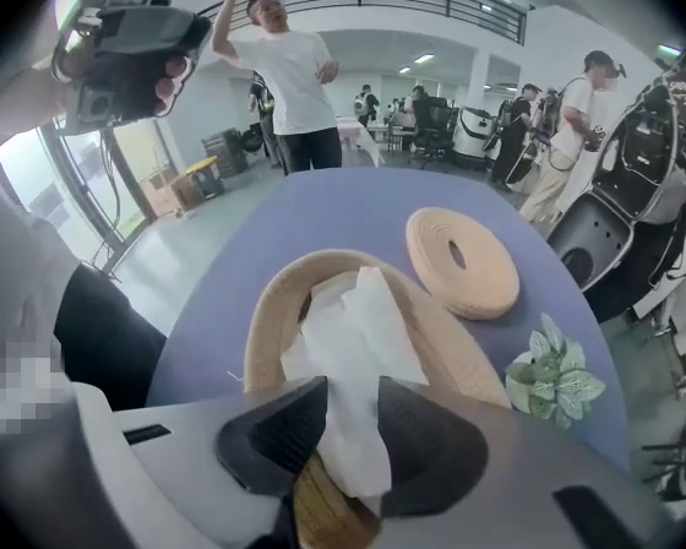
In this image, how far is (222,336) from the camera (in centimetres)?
19.8

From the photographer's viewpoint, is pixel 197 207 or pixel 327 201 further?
pixel 197 207

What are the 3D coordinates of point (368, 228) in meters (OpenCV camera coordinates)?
(0.044, -0.081, 0.316)

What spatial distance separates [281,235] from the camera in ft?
1.050

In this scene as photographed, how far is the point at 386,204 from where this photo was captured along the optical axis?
36.9cm

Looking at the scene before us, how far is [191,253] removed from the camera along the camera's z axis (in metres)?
1.514

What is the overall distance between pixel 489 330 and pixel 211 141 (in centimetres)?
391.5

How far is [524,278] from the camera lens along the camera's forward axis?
215 millimetres

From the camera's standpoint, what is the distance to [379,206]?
364 mm

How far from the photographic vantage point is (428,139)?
2.279 meters

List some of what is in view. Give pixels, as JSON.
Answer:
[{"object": "tissue", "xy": [354, 335]}]

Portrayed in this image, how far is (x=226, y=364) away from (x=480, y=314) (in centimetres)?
29.8

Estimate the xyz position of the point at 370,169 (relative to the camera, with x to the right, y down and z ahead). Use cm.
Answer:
(8.1, -32.0, 51.5)

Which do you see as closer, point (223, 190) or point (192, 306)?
point (192, 306)

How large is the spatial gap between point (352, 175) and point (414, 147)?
3590 millimetres

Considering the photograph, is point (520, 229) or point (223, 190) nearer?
point (520, 229)

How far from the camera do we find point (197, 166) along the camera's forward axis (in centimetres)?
186.3

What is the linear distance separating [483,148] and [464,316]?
4.029m
